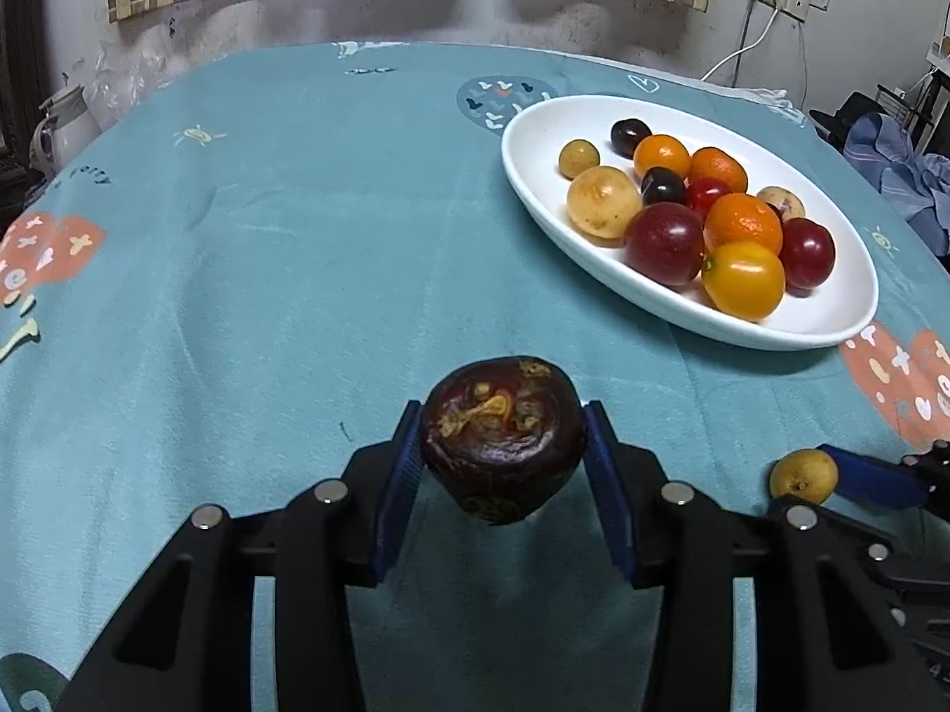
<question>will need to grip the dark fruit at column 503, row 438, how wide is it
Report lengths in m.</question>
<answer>Maybe 0.044 metres.</answer>
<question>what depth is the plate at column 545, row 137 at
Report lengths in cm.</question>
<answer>26.7 centimetres, roughly.</answer>
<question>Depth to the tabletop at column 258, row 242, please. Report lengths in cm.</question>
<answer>I'd say 19.0 centimetres.</answer>
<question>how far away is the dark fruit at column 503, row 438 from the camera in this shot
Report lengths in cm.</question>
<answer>Around 10.1 centimetres.</answer>
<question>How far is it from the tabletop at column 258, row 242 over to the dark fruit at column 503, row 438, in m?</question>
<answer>My estimate is 0.164 metres.</answer>
